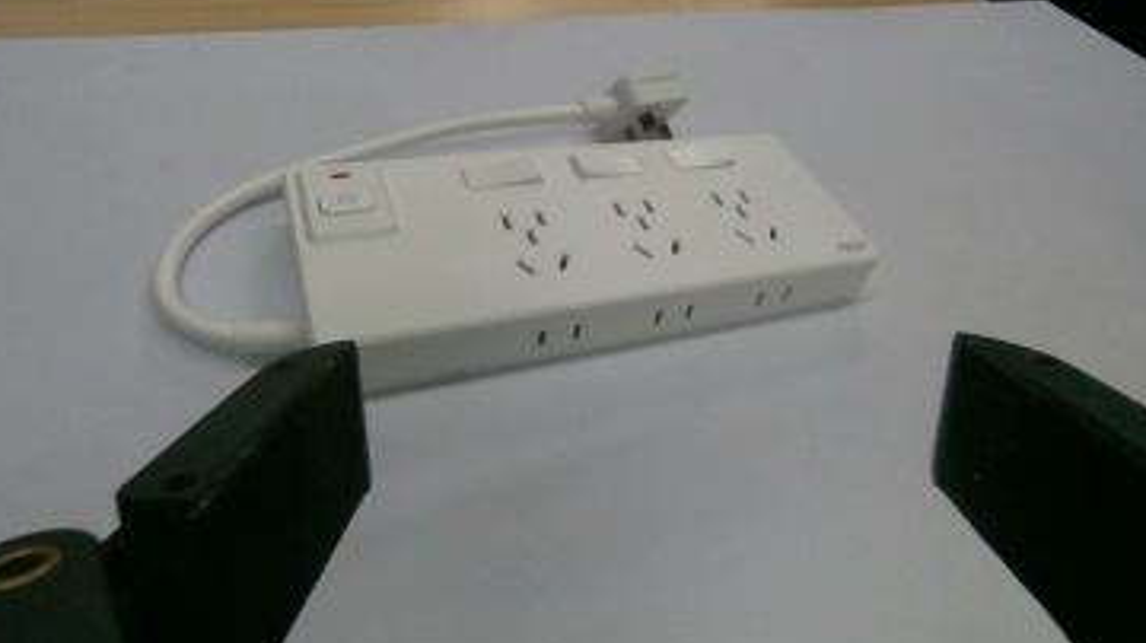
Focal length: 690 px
Input: how long the power strip at (x=517, y=259) is in inches? Leave out the unit.
Output: 8.3
Input: what is distance of the power strip at (x=517, y=259) to the camera
Give it in inches. Leave out the unit.
Output: 9.2
